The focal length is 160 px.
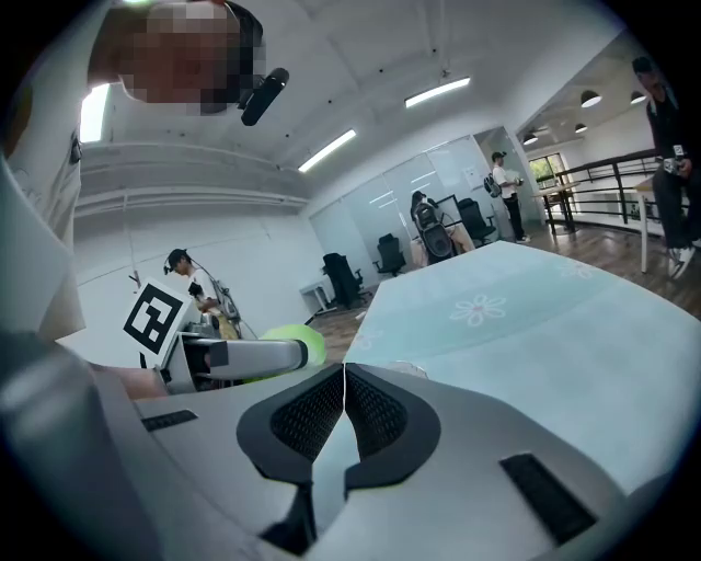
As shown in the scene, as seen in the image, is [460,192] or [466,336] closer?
[466,336]

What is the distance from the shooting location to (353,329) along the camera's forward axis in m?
2.258

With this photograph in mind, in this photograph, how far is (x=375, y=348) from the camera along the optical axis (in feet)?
1.468

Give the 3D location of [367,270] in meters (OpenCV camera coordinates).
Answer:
(0.424, -0.219, 3.944)

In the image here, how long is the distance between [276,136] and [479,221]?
4.149 m

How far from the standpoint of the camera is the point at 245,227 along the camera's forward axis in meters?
2.735

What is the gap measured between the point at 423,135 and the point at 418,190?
49.13 inches

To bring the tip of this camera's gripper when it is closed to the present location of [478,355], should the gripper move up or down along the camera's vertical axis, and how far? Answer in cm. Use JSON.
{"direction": "down", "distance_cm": 9.5}

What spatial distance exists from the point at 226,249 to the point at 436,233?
10.489 ft

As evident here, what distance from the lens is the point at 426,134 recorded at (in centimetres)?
264.5

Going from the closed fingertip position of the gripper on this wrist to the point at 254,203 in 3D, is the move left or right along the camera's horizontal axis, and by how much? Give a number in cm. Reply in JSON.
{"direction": "left", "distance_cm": 177.0}

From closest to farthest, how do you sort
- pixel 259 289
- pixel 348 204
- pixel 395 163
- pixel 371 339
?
pixel 371 339 → pixel 259 289 → pixel 395 163 → pixel 348 204

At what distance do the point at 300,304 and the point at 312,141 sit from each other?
345.5cm

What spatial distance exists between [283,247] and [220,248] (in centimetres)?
130.4

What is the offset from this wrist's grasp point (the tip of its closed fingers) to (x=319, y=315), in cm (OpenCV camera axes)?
(-66.3, 73.4, 344.9)

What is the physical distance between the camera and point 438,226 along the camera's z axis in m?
1.986

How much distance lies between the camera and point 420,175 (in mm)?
2998

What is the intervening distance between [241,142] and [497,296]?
3.843m

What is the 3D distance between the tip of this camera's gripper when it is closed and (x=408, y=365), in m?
0.280

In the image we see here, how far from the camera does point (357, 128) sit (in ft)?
9.574

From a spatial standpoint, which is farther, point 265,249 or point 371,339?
point 265,249

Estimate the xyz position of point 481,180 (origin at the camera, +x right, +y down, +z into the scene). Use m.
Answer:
(2.687, -2.024, 2.552)

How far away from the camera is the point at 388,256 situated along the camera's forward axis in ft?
11.175

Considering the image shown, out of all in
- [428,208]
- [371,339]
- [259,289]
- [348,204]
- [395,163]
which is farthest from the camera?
[348,204]

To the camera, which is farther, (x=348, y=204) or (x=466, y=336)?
(x=348, y=204)

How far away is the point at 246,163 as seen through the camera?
242.4 centimetres

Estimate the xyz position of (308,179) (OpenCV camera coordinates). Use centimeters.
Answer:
(-106.4, -257.1, 381.0)
